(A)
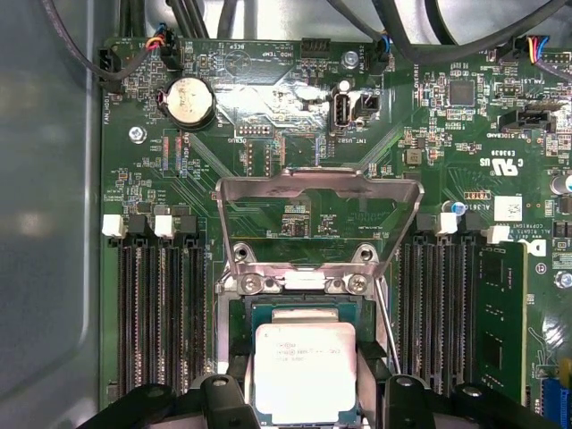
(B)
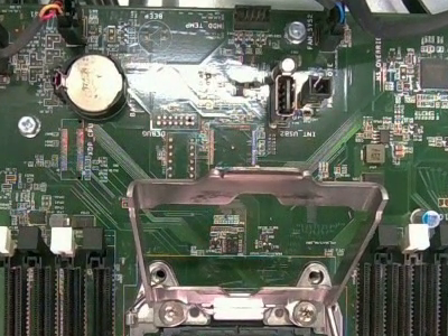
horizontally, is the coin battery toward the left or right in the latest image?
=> left
